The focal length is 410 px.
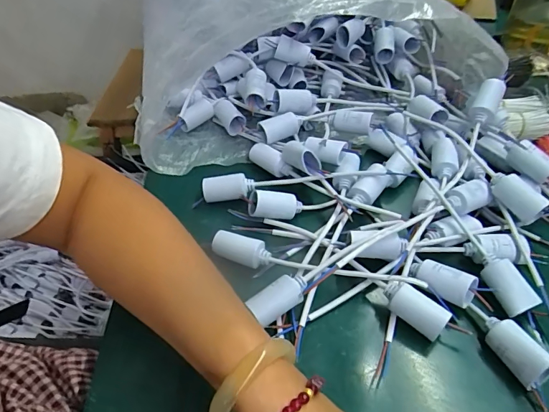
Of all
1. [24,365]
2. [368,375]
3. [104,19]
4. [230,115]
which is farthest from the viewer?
[104,19]

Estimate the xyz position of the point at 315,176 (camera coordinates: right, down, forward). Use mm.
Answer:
(42, -30, 422)

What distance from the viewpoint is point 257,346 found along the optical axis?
0.229 m

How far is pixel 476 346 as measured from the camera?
33.1 cm

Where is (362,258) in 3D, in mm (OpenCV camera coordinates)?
(80, 47, 376)

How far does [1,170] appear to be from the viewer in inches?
9.60

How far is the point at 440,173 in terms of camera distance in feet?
1.378

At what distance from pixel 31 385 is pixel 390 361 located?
0.328m

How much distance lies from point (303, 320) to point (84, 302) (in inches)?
23.68

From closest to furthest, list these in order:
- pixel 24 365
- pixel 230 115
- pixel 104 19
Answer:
pixel 24 365 < pixel 230 115 < pixel 104 19

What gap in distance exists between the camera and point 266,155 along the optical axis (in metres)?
0.471

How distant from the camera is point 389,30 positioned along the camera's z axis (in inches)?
22.34

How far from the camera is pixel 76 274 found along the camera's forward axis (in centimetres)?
83.8

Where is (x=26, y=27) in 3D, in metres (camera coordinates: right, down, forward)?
(-0.909, -0.653, 1.512)

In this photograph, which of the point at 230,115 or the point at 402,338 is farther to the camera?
the point at 230,115

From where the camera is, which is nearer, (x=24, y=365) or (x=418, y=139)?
(x=24, y=365)

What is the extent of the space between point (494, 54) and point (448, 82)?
9.1 centimetres

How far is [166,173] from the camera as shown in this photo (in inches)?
18.28

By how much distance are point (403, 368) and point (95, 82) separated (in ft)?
5.414

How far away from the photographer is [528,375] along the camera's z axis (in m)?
0.291

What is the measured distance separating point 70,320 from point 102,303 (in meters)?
0.068

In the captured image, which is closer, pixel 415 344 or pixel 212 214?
pixel 415 344

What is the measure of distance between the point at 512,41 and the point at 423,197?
38.3cm
